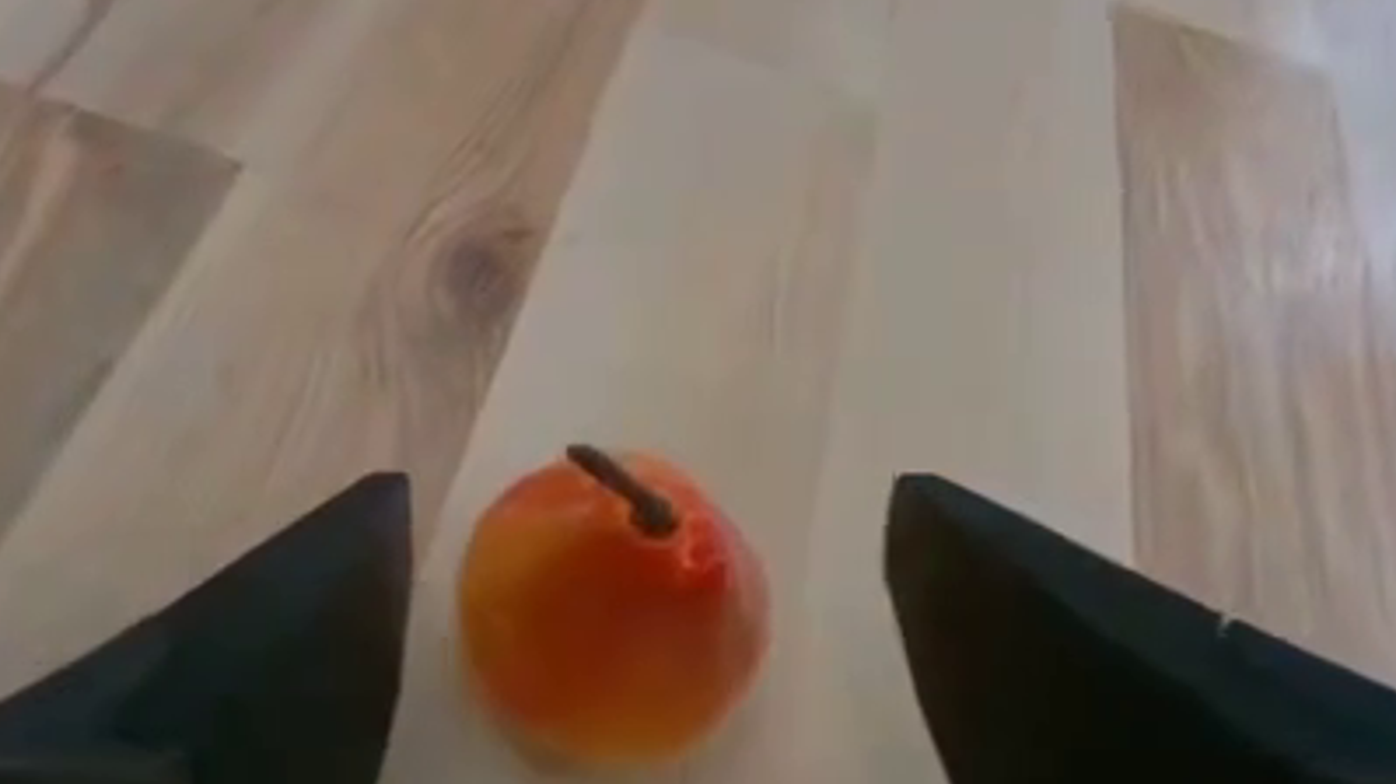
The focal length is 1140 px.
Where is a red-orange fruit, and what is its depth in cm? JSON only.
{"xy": [614, 614], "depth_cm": 10.9}
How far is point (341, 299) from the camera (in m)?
0.15
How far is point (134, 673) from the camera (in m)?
0.07
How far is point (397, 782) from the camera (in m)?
0.12
